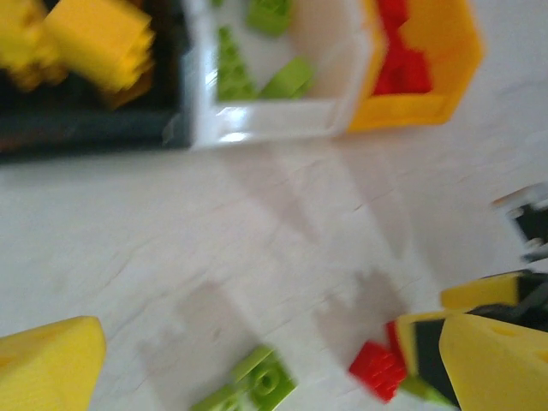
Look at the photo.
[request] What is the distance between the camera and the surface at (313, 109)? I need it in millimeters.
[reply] About 243mm
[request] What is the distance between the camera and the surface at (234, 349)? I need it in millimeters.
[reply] About 236mm
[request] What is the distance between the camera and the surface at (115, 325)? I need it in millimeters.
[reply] About 211mm
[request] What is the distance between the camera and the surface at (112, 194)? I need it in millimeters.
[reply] About 223mm
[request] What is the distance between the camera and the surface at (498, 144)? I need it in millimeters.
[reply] About 388mm
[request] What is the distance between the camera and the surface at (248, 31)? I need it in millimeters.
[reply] About 282mm
